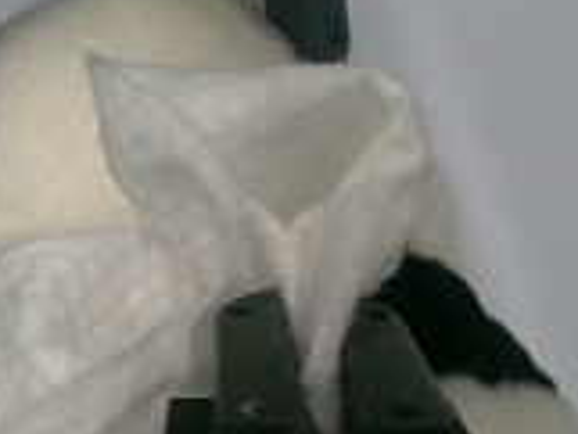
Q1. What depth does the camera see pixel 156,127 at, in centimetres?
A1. About 12.6cm.

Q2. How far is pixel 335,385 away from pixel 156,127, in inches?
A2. I'd say 2.1in.

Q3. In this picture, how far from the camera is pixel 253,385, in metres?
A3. Roughly 0.083m from the viewpoint.

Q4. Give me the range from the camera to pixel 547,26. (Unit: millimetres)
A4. About 313mm.

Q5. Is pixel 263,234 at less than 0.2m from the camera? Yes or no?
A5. yes

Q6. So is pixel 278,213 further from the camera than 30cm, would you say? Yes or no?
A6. no

